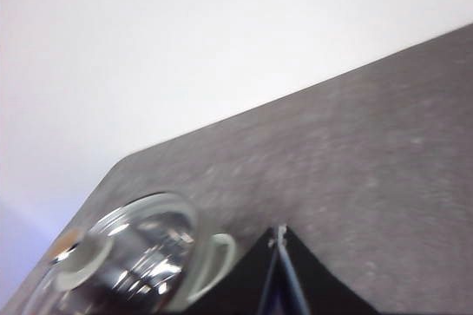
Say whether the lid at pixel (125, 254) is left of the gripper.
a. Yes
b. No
a
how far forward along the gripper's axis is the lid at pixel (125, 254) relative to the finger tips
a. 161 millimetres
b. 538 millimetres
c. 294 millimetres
c
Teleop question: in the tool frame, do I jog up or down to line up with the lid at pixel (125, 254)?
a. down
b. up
a
